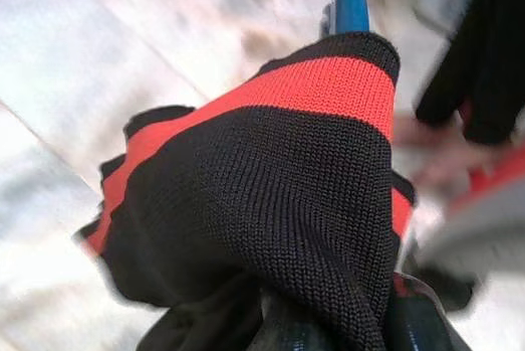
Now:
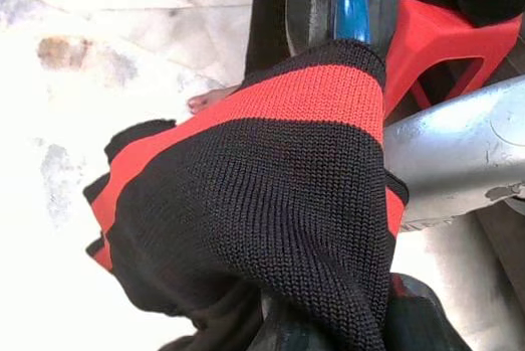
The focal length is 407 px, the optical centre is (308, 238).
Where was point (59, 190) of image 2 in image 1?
hidden
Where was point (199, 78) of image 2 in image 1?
hidden
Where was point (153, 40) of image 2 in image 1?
hidden
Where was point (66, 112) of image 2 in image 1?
hidden
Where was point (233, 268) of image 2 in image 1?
on the gripper
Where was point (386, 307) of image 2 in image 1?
on the gripper
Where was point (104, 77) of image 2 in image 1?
hidden
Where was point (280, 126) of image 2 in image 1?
moved
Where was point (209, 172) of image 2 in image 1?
on the gripper
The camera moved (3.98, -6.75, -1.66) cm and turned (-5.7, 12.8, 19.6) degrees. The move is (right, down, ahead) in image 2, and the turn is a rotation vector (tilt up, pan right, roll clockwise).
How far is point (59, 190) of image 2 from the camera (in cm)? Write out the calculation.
Match in image 1: hidden, so can't triangulate
Depth by eye ≈ 78.5 cm
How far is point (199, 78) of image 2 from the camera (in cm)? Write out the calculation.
Match in image 1: hidden, so can't triangulate
Depth by eye ≈ 95.7 cm
